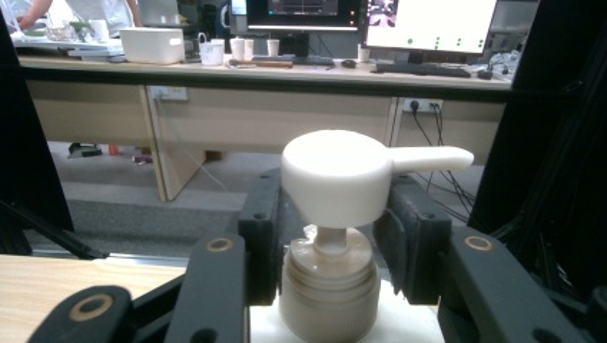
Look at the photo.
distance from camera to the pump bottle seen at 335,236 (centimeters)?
9 cm.
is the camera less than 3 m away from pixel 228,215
Yep.
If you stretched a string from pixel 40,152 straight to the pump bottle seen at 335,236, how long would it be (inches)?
56 in.
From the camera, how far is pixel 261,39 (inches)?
71 in.
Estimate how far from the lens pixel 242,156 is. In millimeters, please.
2265 mm.
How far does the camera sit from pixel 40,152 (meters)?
1.12 m.
